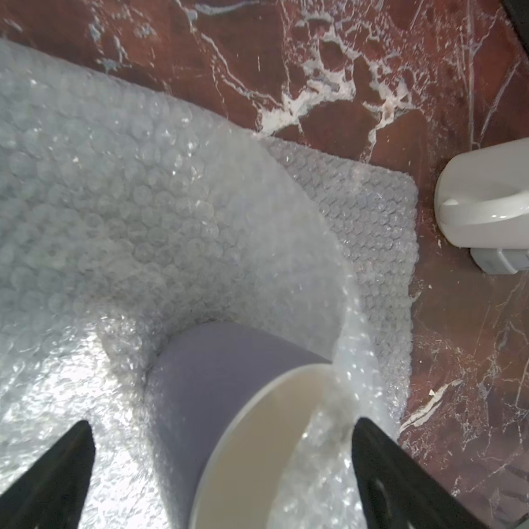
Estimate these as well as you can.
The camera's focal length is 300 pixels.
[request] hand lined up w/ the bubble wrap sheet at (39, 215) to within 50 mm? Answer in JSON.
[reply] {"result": false}
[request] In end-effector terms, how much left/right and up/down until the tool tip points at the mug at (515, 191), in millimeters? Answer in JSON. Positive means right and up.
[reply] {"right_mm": 218, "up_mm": 33}
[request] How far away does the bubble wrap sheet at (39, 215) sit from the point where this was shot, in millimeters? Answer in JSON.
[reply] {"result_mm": 140}
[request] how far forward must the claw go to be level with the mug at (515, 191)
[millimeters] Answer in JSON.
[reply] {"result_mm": 154}
